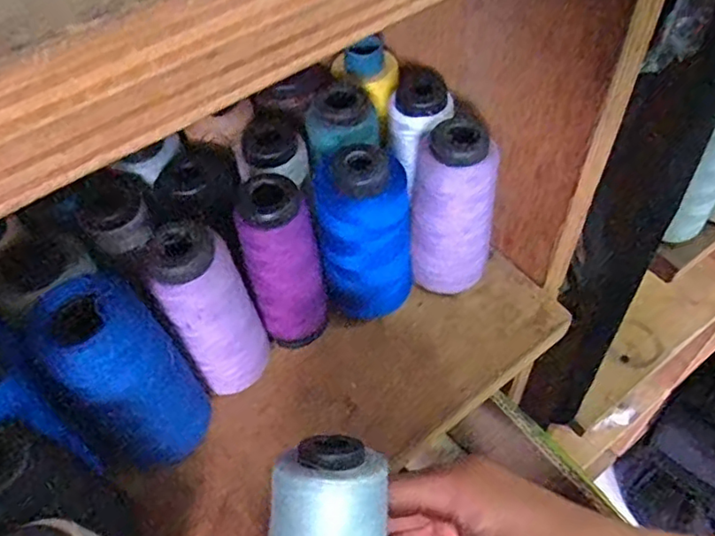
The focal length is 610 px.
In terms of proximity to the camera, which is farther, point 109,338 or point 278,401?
point 278,401

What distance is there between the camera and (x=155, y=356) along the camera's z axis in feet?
1.079

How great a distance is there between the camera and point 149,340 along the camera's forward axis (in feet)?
1.076

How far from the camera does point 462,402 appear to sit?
1.207 ft

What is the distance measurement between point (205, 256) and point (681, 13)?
0.875 ft

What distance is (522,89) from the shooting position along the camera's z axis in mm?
328

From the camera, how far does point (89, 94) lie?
100 millimetres

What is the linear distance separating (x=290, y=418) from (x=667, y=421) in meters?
1.072

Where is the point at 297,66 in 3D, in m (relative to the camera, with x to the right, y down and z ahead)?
(-0.012, -0.040, 0.122)

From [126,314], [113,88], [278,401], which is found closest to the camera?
[113,88]

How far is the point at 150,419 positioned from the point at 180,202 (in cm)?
11.5

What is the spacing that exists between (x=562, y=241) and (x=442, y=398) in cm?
11.8

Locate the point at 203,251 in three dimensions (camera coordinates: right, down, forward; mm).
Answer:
(-74, -8, 293)

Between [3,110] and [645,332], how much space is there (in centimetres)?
78.6

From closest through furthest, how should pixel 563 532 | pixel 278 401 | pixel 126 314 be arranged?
1. pixel 563 532
2. pixel 126 314
3. pixel 278 401

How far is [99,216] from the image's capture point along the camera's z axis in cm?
31.3

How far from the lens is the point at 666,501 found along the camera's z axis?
1199 millimetres

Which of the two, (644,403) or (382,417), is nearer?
(382,417)

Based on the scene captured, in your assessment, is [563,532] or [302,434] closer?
[563,532]

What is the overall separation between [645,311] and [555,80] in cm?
55.7

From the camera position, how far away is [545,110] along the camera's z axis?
1.058ft

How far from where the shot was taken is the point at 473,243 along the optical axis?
1.199ft

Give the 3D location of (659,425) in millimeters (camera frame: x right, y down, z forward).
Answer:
(594, 311, 1207)
